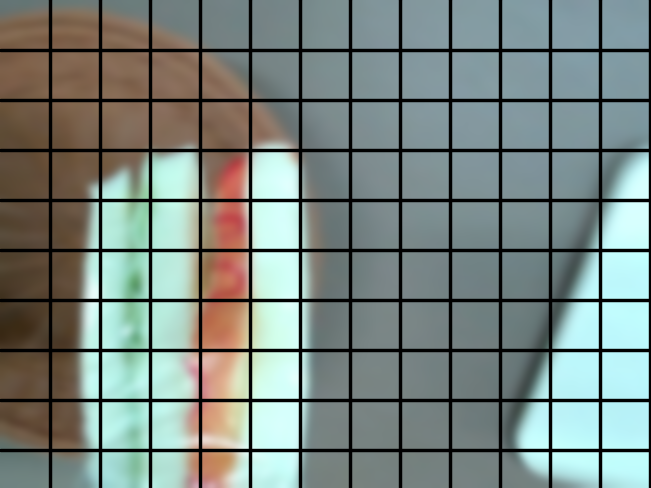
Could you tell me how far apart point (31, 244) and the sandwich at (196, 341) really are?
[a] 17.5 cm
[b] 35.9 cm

b

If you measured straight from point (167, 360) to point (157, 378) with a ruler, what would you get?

0.4 cm.

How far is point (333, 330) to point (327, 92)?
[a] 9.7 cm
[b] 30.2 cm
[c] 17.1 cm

c

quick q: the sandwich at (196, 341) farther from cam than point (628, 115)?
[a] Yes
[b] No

b

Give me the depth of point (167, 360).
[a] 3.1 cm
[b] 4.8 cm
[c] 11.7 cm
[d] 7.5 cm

c

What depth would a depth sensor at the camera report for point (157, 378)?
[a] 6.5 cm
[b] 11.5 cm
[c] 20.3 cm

b

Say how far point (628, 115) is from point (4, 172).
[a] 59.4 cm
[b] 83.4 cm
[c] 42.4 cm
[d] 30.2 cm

c

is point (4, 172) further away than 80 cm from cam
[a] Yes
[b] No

b

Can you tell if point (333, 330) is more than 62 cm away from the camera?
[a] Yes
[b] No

b

